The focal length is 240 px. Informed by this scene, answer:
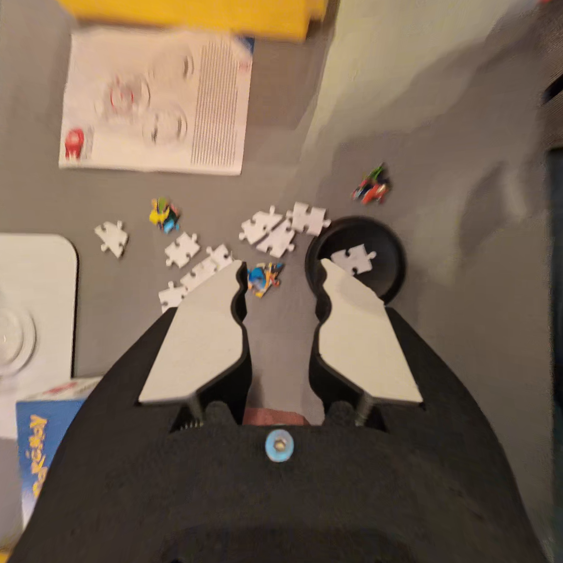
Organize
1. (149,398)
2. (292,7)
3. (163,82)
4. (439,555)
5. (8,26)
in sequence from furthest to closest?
1. (8,26)
2. (163,82)
3. (292,7)
4. (149,398)
5. (439,555)

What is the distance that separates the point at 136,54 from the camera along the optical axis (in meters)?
0.254

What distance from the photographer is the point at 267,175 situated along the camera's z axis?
23.5 cm

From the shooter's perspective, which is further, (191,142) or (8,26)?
(8,26)

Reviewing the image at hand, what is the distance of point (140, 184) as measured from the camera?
25.1 centimetres

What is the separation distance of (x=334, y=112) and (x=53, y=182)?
0.312 meters

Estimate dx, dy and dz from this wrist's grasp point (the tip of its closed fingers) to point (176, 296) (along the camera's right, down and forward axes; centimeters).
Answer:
(-10.8, 2.6, 9.8)

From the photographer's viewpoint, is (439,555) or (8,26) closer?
(439,555)

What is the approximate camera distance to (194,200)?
24.3 cm

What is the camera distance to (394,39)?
223 millimetres

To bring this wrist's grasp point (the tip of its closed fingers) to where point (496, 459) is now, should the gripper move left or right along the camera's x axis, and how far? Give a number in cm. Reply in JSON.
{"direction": "right", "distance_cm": 4.5}

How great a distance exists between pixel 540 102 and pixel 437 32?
0.362 ft

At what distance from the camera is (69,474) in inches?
1.90

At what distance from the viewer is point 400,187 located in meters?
0.219

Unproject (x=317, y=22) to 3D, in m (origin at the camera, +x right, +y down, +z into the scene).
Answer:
(0.035, -0.254, 0.232)

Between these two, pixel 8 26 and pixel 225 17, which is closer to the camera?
pixel 225 17

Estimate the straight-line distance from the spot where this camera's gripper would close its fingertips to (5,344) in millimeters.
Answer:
328

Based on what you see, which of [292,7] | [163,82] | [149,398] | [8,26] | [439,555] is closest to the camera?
[439,555]

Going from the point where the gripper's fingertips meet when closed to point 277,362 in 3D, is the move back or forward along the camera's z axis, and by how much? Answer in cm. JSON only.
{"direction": "forward", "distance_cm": 8.7}

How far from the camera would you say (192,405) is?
0.061 m

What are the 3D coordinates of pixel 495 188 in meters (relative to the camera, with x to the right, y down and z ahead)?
(0.189, -0.083, 0.209)

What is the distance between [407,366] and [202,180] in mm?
246

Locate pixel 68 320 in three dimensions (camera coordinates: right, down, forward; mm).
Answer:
(-230, 43, 255)

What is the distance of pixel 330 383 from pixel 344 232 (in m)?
0.169

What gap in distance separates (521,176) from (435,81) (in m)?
0.115

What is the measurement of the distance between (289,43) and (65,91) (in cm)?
25.2

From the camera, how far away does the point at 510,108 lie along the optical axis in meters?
0.209
